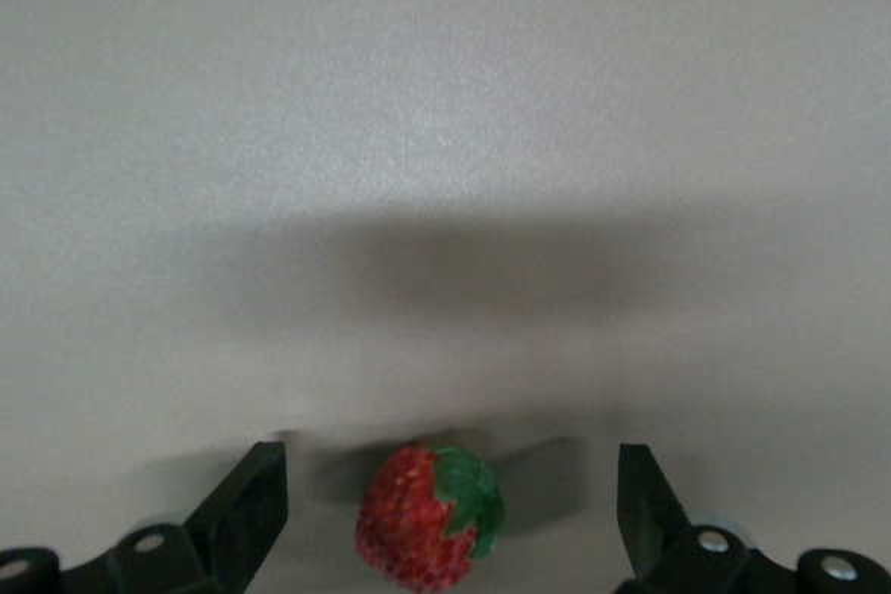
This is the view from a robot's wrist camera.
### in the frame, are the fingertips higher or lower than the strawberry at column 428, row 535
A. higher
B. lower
A.

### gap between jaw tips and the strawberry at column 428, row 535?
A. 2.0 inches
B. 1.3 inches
B.

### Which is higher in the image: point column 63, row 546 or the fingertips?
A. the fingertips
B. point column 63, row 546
A.

